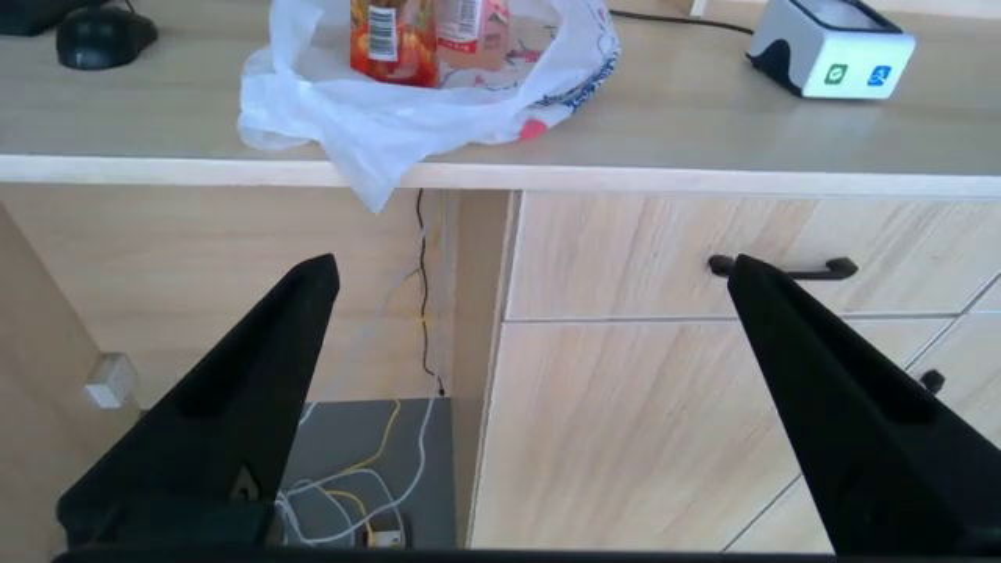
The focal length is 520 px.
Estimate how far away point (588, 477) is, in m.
0.650
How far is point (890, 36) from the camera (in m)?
0.455
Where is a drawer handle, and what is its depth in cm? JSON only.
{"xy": [842, 268], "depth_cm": 43.3}
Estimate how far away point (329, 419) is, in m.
1.179
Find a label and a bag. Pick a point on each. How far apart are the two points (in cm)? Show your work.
Label: pixel (383, 41), depth ≈ 35.2 cm
Bag: pixel (380, 125), depth ≈ 28.3 cm
Offset in the image plane ≈ 8.3 cm
Depth offset = 35.2 - 28.3 = 6.9 cm
Total distance = sqrt(offset in the image plane^2 + depth offset^2) = sqrt(8.3^2 + 6.9^2) = 10.8 cm
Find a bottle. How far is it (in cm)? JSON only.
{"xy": [480, 24], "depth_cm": 40.9}
